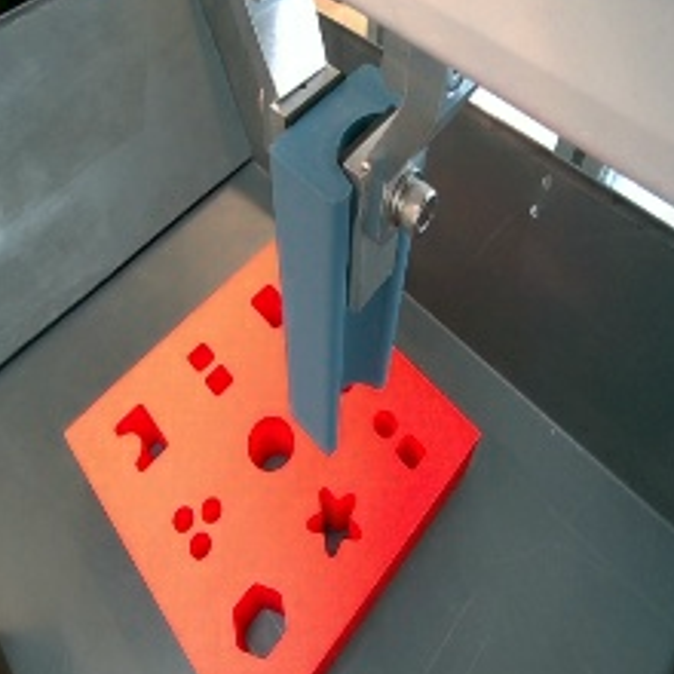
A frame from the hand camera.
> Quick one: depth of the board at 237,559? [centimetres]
31.6 cm.
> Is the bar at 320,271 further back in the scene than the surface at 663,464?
no
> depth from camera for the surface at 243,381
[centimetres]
It's about 38.0 cm away.
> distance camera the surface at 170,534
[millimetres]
323 mm or so.
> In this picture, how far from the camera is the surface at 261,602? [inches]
The surface at 261,602 sits about 12.9 in away.
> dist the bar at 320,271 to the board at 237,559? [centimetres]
Best guess: 23.1 cm.
